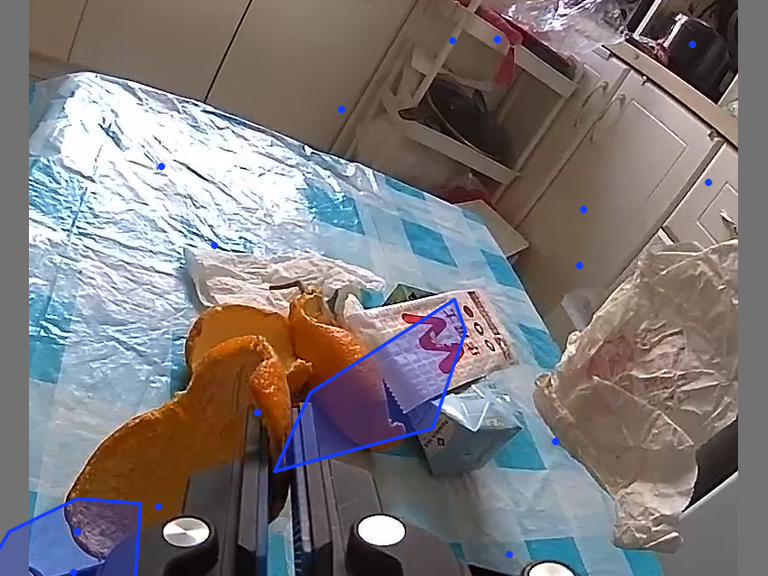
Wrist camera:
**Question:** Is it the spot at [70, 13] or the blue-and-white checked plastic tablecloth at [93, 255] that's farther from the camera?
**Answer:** The spot at [70, 13]

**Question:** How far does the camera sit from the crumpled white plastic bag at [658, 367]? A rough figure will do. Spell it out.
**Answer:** Eleven inches

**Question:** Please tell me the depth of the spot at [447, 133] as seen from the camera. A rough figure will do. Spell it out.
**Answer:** Fifty inches

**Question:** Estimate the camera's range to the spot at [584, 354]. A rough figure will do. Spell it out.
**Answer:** Twelve inches

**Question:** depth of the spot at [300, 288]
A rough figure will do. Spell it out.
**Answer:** Thirteen inches

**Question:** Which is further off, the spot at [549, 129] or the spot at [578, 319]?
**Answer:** The spot at [549, 129]

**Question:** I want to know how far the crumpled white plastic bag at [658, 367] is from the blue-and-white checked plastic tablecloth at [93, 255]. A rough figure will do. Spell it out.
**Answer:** Thirteen inches

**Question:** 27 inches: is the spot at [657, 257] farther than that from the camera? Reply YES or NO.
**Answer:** NO

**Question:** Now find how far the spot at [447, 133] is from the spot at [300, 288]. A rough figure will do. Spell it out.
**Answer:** Forty-one inches

